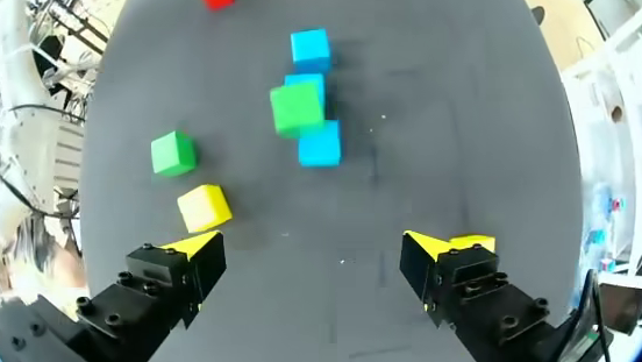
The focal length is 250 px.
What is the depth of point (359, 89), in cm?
21.6
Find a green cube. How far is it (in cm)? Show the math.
Location: (297, 107)
Endpoints: (274, 114), (321, 107)
Size in the image = √((321 − 274)² + (114 − 107)²) = 48 px
True size ≈ 3.0 cm
Distance = focal length × true size ÷ size in the image = 250 × 3.0 ÷ 48 = 15.6 cm
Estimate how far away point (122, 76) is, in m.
0.240
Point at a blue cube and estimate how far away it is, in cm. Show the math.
Location: (320, 146)
Endpoints: (299, 143), (340, 143)
Size in the image = 340 − 299 = 41 px
True size ≈ 2.9 cm
Distance = focal length × true size ÷ size in the image = 250 × 2.9 ÷ 41 = 17.7 cm
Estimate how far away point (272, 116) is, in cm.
21.5
